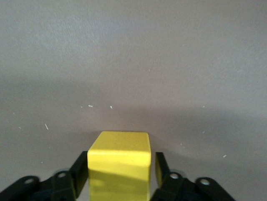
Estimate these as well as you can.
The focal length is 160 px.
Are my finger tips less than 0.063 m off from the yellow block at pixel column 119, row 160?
Yes
